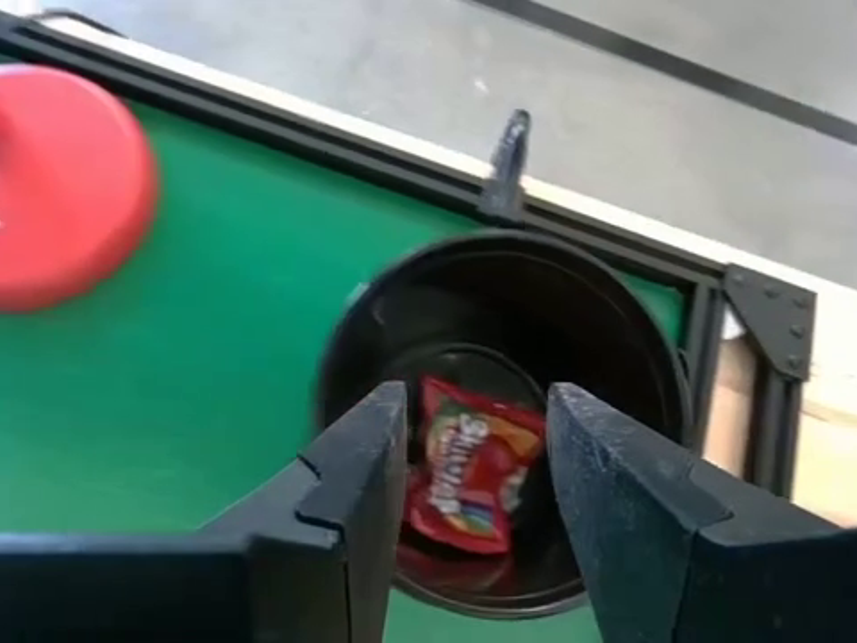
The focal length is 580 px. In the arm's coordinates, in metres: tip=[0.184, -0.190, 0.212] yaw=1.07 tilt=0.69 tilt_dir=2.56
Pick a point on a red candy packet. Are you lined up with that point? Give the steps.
Red candy packet: at (466, 474)
Where the gripper would land, going straight down: (433, 477)
Gap right in the image ≈ 0.017 m
Gap up in the image ≈ 0.002 m
Image right, in the arm's axes = (cos(yaw), sin(yaw)) = (cos(1.07), sin(1.07)) = (0.480, 0.877)
Image up, in the arm's axes = (-sin(yaw), cos(yaw)) = (-0.877, 0.480)
Move = gap right · image right + gap up · image up = 0.017 · (0.480, 0.877) + 0.002 · (-0.877, 0.480) = (0.006, 0.016) m
New position = tip + move = (0.184, -0.190) + (0.006, 0.016) = (0.190, -0.174) m
Distance to move = √(0.006² + 0.016²) = 0.017 m
Lined up (within 0.02 m)? 0.017 < 0.02, so yes
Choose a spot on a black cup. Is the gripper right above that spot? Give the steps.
Black cup: at (493, 304)
Where the gripper would land, going straight down: (433, 477)
Gap right in the image ≈ 0.029 m
Gap up in the image ≈ 0.085 m
Image right, in the arm's axes = (cos(yaw), sin(yaw)) = (cos(1.07), sin(1.07)) = (0.480, 0.877)
Image up, in the arm's axes = (-sin(yaw), cos(yaw)) = (-0.877, 0.480)
Move = gap right · image right + gap up · image up = 0.029 · (0.480, 0.877) + 0.085 · (-0.877, 0.480) = (-0.061, 0.066) m
New position = tip + move = (0.184, -0.190) + (-0.061, 0.066) = (0.123, -0.124) m
Distance to move = √((-0.061)² + 0.066²) = 0.090 m
Lined up (within 0.02 m)? 0.090 ≥ 0.02, so no
